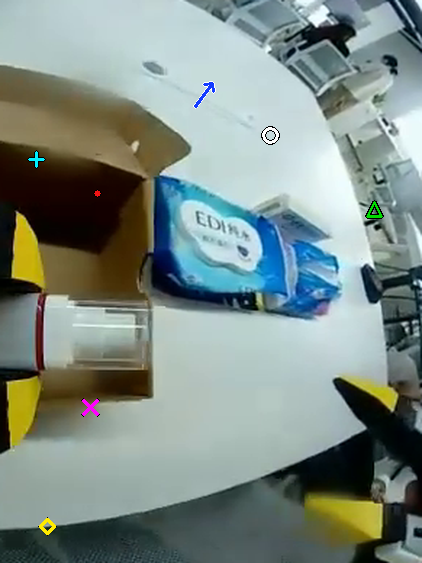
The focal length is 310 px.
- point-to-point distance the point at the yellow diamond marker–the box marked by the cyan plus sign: 277mm
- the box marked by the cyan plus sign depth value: 168mm
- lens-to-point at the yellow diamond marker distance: 158mm
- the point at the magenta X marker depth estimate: 220mm
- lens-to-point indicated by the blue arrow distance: 506mm
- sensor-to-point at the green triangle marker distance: 2515mm
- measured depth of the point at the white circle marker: 575mm
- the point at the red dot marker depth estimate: 212mm
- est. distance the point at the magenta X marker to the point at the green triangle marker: 2926mm
